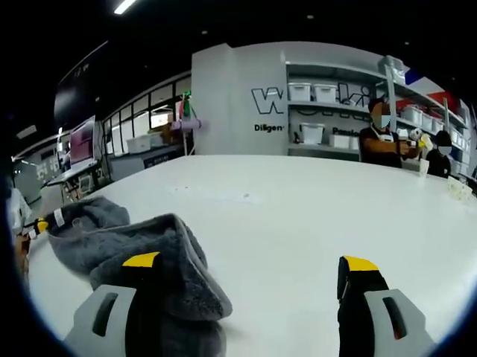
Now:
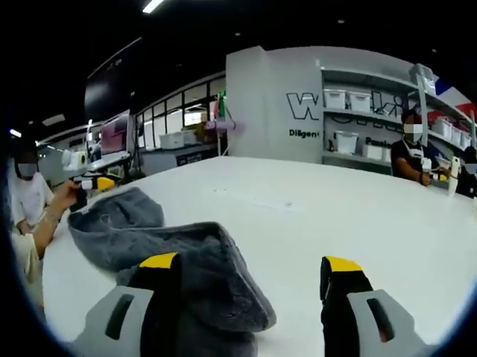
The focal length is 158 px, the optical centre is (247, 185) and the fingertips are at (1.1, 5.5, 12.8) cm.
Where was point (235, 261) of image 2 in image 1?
[186, 248]
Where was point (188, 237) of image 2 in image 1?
[151, 232]
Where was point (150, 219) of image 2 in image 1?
[117, 221]
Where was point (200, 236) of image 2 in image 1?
[160, 229]
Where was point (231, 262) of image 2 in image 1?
[183, 250]
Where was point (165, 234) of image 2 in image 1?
[130, 232]
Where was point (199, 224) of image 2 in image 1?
[158, 218]
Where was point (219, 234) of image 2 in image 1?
[175, 225]
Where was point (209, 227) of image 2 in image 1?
[167, 219]
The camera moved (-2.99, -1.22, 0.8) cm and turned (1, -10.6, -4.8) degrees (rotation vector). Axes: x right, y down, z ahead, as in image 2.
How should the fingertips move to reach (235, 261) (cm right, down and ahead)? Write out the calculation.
Match in image 1: (186, 248)
Lens distortion: too large to triangulate
Depth by eye ≈ 13.6 cm
Right of the camera ≈ -1.2 cm
Down from the camera ≈ 7.1 cm
From the fingertips = (right, down, depth) − fingertips = (-1.2, 7.1, 13.6) − (1.1, 5.5, 12.8) = (-2.3, 1.6, 0.8) cm
If I closed now, would that point be between the fingertips? maybe
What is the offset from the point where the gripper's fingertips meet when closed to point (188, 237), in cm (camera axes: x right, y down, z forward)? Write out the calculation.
Match in image 1: (151, 232)
Lens distortion: too large to triangulate
Depth by eye ≈ 20.5 cm
Right of the camera ≈ -8.3 cm
Down from the camera ≈ 7.4 cm
From the fingertips = (right, down, depth) − fingertips = (-8.3, 7.4, 20.5) − (1.1, 5.5, 12.8) = (-9.4, 1.9, 7.7) cm
If I closed now, would that point be between the fingertips? no
